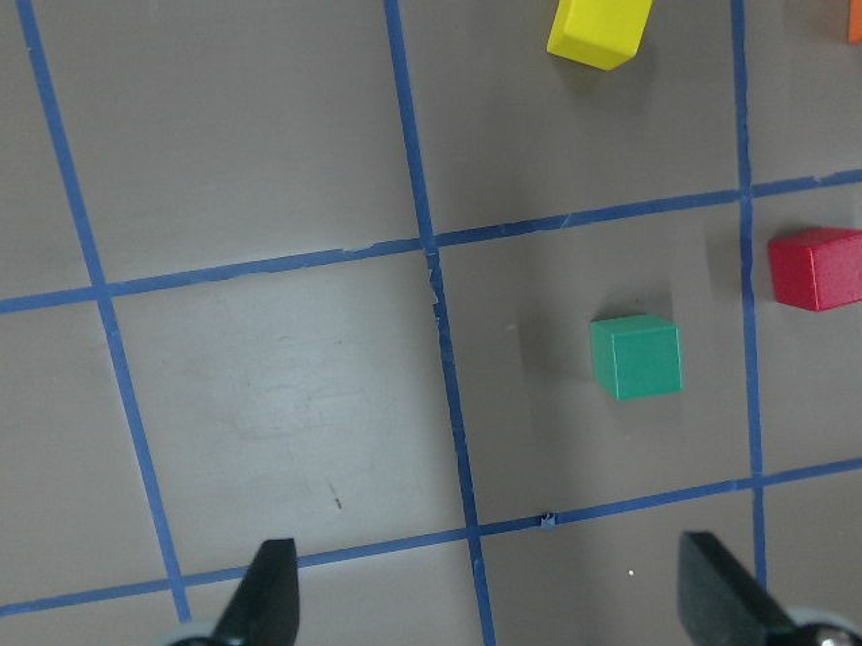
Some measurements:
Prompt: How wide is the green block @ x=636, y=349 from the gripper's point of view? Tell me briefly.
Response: That'd be about 6.5 cm.

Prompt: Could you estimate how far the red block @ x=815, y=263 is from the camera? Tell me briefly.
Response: 44.1 cm, roughly.

